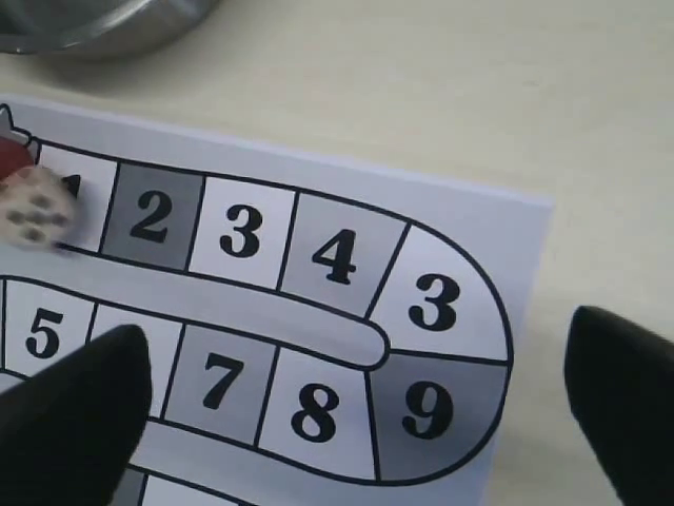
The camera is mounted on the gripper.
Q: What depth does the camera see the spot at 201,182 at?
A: The distance from the camera to the spot at 201,182 is 0.237 metres.
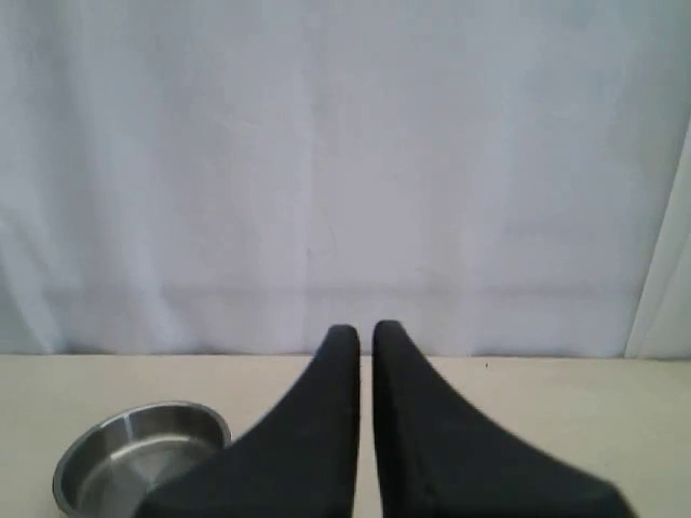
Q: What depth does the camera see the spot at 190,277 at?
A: The distance from the camera to the spot at 190,277 is 0.787 metres.
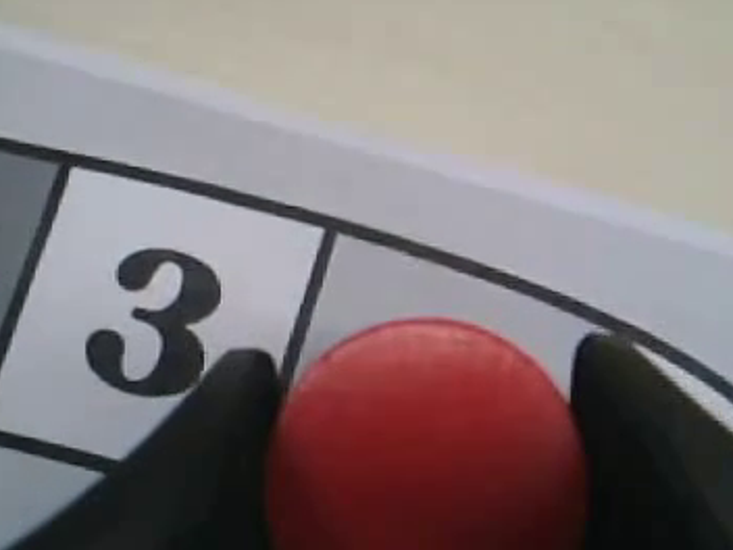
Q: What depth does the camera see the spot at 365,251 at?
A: The distance from the camera to the spot at 365,251 is 0.166 metres.
